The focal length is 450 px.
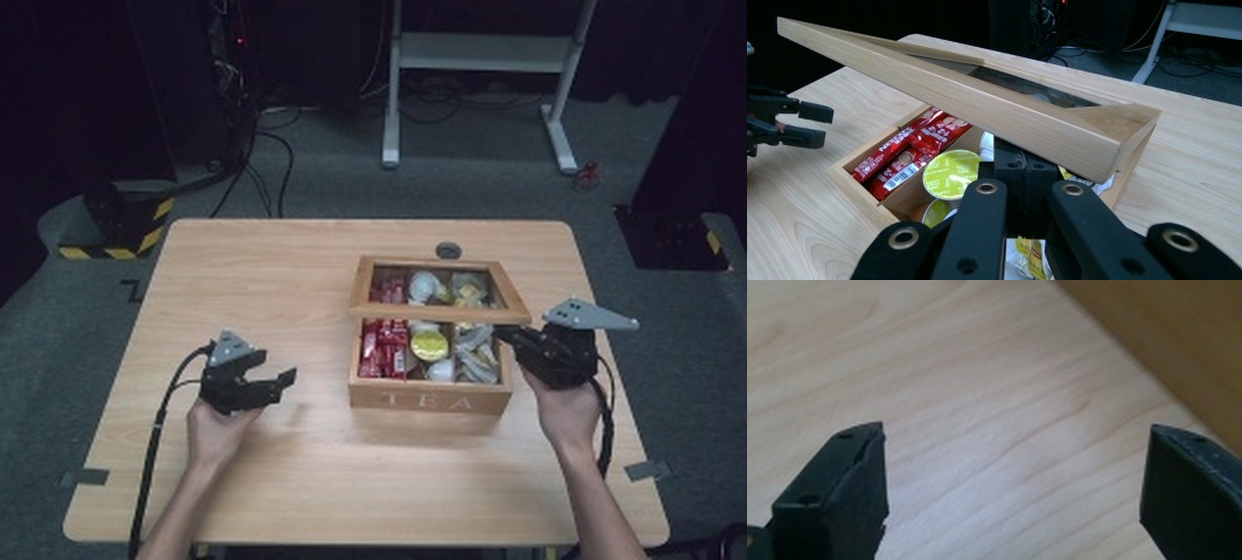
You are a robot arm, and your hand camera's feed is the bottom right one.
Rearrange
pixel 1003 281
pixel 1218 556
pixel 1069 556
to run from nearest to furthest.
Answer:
pixel 1218 556
pixel 1069 556
pixel 1003 281

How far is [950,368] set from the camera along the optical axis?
0.188 m

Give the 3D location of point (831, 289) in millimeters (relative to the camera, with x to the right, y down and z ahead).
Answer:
(-76, -60, 207)

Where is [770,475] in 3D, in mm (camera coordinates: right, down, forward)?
(-74, 18, 145)

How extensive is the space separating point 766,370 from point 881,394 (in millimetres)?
45

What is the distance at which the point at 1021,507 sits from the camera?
0.154m

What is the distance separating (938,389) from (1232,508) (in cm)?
12.6

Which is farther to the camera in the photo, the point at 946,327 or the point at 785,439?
the point at 946,327

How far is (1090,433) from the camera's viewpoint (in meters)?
0.179

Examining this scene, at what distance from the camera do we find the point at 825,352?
0.182 metres

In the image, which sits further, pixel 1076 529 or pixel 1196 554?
pixel 1076 529

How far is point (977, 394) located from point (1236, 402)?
97mm

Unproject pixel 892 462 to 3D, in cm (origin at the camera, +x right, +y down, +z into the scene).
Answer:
(-3.6, 1.5, 15.6)

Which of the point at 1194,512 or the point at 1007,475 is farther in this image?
the point at 1007,475

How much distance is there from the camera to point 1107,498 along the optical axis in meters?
0.162

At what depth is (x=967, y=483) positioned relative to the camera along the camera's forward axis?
15.6 centimetres

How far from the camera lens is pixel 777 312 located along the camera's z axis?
0.629 ft

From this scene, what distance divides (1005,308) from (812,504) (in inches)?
6.69

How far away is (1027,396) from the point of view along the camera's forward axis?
186mm

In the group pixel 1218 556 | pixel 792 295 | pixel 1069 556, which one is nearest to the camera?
pixel 1218 556

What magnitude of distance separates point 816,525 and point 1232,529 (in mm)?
63

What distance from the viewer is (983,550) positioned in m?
0.142

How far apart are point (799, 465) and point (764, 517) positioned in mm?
21
